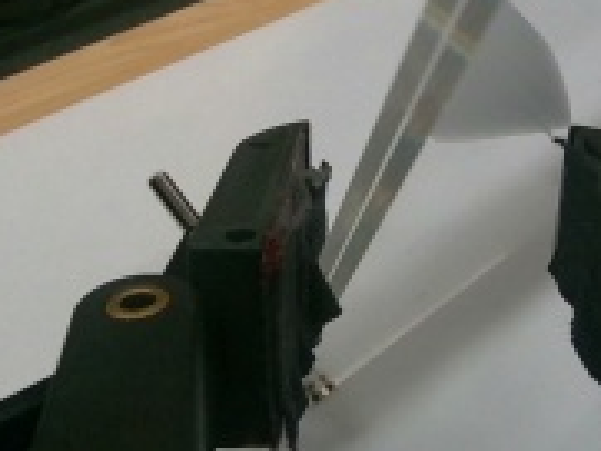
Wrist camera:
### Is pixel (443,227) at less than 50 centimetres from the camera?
yes

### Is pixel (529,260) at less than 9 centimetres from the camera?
no

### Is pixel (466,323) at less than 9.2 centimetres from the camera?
no

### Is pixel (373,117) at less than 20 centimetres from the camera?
no

